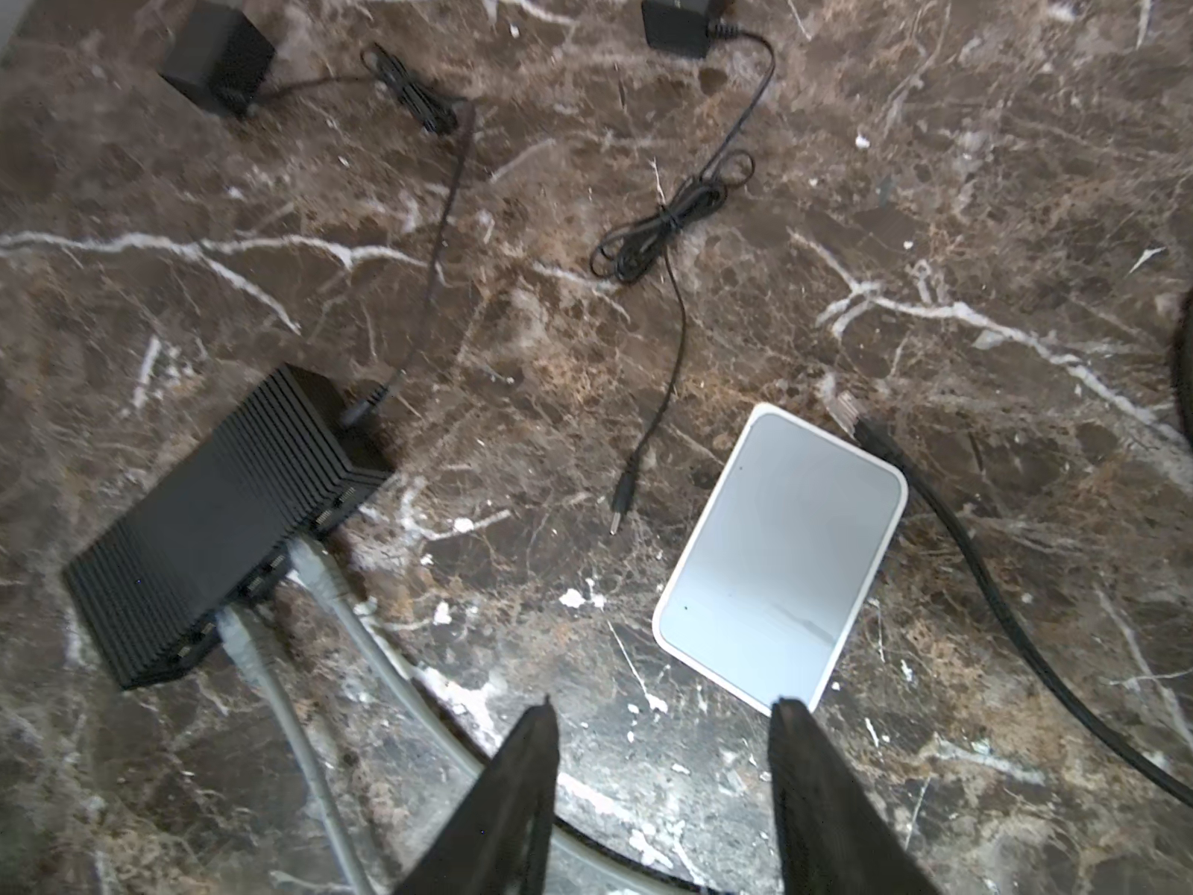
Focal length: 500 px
In the photo, the white switch seen at (782, 543) appears, relative to the black switch seen at (213, 519), more to the right.
In this photo, the way the network plug seen at (849, 411) must go, left or right, to reach the black switch seen at (213, 519) is left.
compared to the barrel plug seen at (622, 497), the black switch seen at (213, 519) is more to the left in this shot.
